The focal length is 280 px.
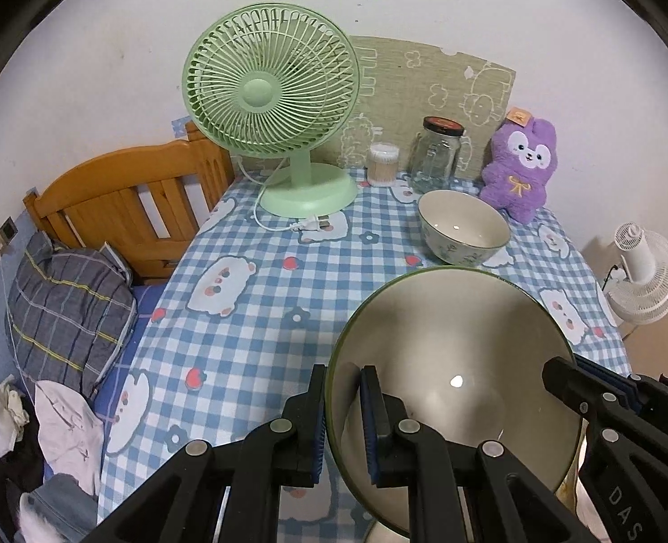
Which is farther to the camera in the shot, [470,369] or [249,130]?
[249,130]

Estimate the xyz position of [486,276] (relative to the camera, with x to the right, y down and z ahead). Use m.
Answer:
(0.079, 0.001, 0.128)

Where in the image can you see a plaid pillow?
(71, 310)

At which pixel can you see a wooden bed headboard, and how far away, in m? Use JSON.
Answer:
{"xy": [128, 194], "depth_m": 0.566}

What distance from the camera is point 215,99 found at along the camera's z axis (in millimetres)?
257

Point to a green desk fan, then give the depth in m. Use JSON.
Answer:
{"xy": [271, 99], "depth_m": 0.256}

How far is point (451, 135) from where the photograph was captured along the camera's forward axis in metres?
0.384

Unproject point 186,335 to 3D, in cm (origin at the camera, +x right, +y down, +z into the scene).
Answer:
(-17.0, 6.9, 27.8)

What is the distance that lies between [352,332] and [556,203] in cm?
71.8

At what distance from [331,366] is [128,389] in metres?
0.277

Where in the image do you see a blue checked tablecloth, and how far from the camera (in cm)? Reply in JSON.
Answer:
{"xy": [249, 328], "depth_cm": 28.8}

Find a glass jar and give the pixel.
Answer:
(437, 154)

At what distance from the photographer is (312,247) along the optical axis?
1.238 ft

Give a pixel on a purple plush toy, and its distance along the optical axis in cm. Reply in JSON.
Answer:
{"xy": [520, 167], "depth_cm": 38.9}

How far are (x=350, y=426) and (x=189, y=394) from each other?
20.8 centimetres

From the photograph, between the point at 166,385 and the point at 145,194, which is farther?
the point at 145,194

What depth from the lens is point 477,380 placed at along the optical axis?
0.454 feet

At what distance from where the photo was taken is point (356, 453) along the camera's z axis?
3.89 inches

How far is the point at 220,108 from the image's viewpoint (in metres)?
0.267

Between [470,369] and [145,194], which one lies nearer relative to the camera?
[470,369]

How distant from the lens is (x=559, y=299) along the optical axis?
1.022 ft

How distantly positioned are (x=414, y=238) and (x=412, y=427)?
0.349 metres

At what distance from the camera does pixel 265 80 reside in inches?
9.28
